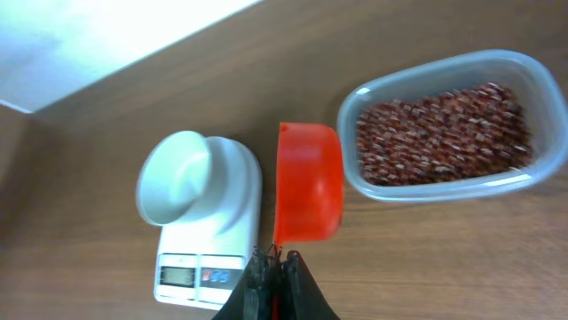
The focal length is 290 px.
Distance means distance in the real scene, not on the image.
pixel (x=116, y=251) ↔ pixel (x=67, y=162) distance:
345 millimeters
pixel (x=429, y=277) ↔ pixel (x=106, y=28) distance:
734 millimeters
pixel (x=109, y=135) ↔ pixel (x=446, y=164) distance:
651 millimeters
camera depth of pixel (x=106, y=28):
615 millimeters
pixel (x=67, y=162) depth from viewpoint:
685 millimeters
